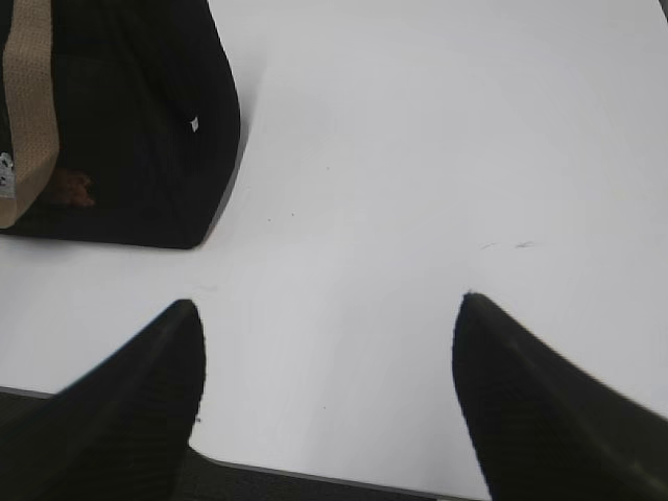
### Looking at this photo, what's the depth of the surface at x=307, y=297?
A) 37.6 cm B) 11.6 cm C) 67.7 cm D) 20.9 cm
A

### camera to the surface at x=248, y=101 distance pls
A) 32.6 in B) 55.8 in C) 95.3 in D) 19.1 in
D

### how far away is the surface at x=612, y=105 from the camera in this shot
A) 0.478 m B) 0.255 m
A

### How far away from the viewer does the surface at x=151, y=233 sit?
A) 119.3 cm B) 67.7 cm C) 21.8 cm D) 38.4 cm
D

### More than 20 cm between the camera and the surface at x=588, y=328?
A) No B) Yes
B

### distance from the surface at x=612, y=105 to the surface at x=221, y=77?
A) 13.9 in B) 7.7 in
A

